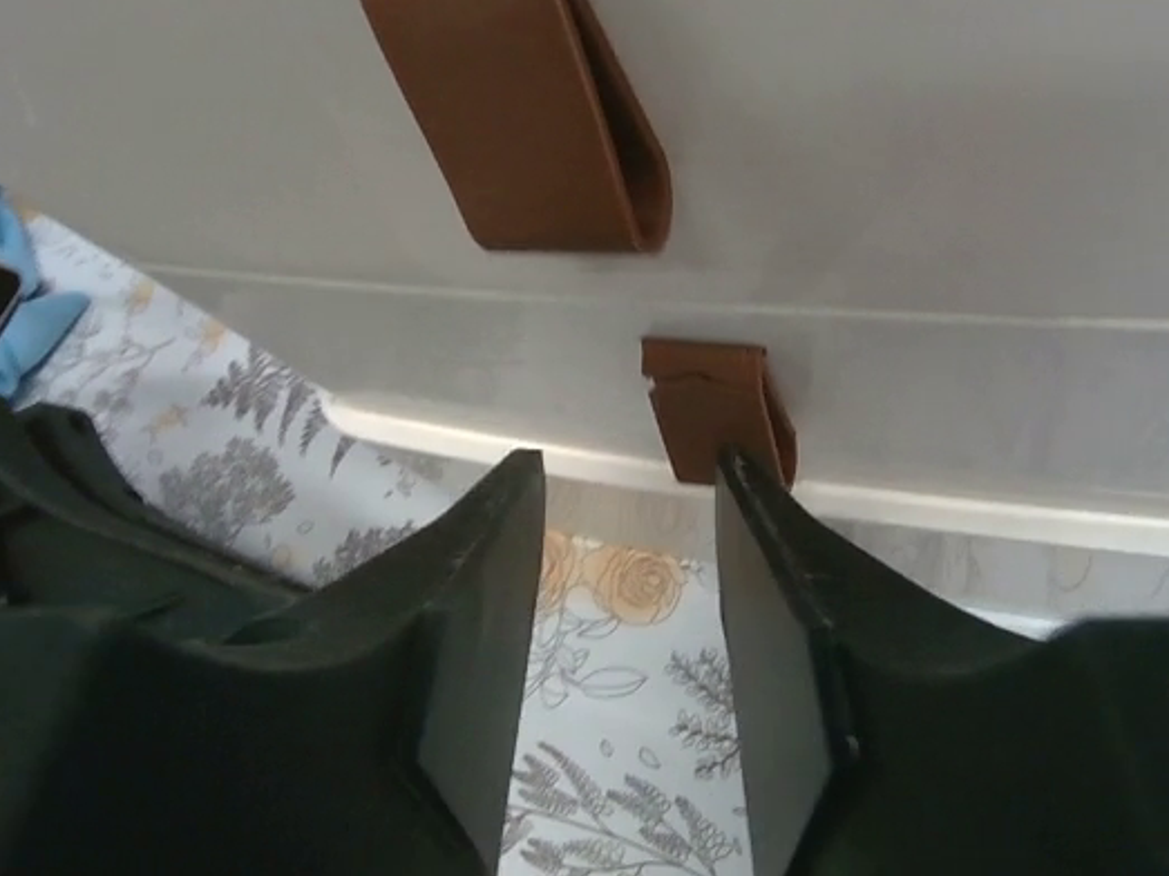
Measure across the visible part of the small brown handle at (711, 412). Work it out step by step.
True size ≈ 2.2 cm
Opposite edges: (653, 412), (785, 412)
Apparent size = 785 − 653 = 132 px
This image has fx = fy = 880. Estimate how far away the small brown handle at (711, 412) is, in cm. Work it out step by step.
Distance from the camera = focal length × true size ÷ apparent size = 880 × 2.2 ÷ 132 = 14.7 cm
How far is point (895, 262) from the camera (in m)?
0.104
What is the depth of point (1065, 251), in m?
0.096
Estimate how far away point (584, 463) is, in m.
0.206
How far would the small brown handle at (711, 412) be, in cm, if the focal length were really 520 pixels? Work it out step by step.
Distance from the camera = focal length × true size ÷ apparent size = 520 × 2.2 ÷ 132 = 8.7 cm
